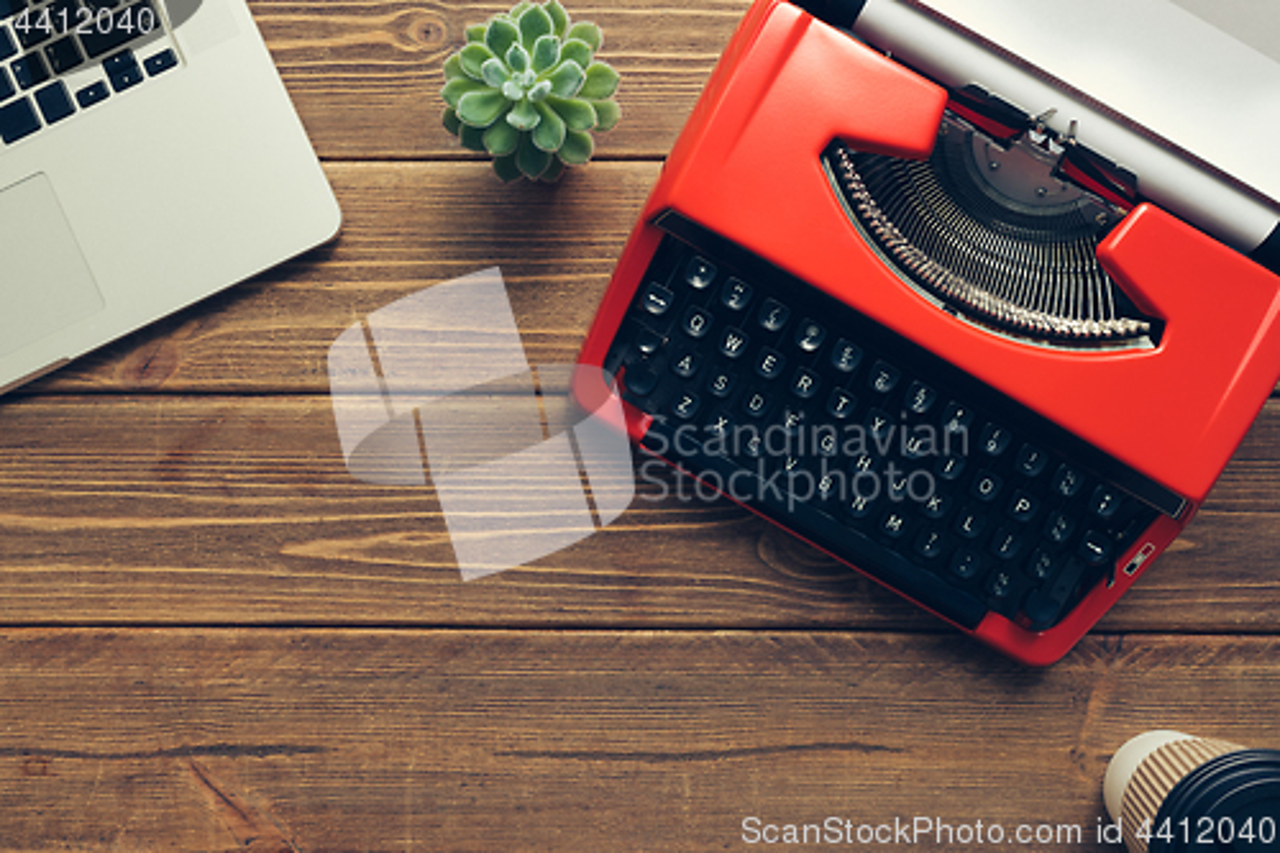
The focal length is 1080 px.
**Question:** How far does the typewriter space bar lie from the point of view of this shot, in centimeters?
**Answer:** ~48.4 cm

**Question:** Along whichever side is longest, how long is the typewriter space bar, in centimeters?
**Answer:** ~17.0 cm

